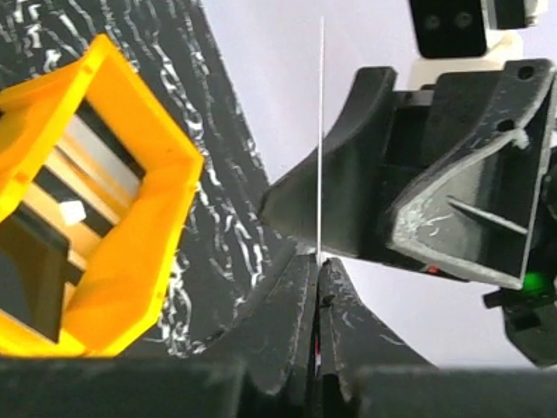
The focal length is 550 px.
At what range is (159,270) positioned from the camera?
354 millimetres

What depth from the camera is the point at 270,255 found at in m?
0.670

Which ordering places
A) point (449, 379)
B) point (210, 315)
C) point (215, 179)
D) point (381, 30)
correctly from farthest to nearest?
point (381, 30) → point (215, 179) → point (210, 315) → point (449, 379)

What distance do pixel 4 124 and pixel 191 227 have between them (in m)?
0.214

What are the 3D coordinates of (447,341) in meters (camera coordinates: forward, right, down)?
(0.818, 0.258, 0.201)

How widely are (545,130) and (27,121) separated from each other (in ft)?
0.930

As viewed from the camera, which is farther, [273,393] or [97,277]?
[97,277]

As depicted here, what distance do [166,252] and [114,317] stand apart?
5.1cm

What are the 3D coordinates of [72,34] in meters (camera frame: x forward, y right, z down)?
(0.440, -0.161, -0.137)

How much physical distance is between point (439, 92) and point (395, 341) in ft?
0.680

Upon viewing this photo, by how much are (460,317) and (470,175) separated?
64.2 cm

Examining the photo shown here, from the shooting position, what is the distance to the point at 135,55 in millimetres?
507

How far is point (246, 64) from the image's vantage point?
718 mm

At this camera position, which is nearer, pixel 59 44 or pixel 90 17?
pixel 59 44

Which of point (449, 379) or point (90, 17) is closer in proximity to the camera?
point (449, 379)

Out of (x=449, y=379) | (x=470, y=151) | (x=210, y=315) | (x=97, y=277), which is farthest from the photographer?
(x=210, y=315)

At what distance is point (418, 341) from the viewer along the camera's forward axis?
2.730 ft

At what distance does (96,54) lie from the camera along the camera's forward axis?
339 millimetres

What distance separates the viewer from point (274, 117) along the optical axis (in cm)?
73.9

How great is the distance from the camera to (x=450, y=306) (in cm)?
79.0

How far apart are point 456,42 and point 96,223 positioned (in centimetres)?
25.5

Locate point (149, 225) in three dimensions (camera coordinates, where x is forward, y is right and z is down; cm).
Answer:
(38.3, -8.7, 1.1)

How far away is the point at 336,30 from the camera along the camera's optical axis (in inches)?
26.27
